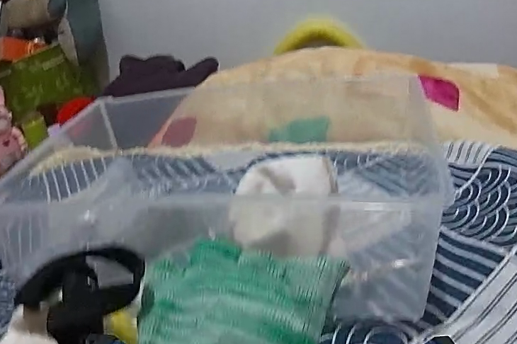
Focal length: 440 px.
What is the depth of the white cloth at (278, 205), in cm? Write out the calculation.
Physical size ≈ 4.1 cm
Endpoints: (231, 205), (333, 205)
Size in the image = 333 - 231 = 102 px
Distance = focal length × physical size / size in the image = 440 × 4.1 / 102 = 17.7 cm
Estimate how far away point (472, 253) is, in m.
0.224
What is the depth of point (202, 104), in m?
0.315
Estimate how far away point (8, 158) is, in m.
0.974
